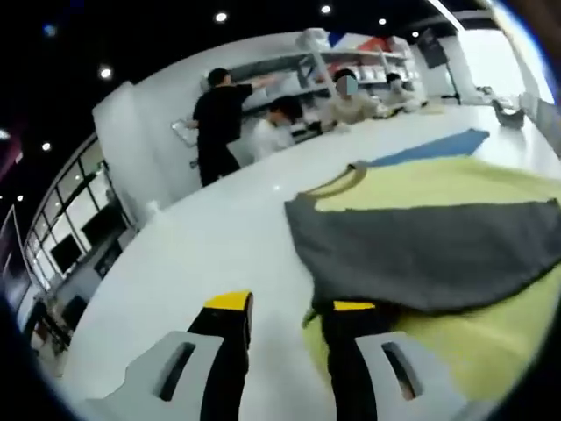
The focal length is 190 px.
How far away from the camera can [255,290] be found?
11.58 inches

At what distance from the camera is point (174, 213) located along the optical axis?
545 millimetres
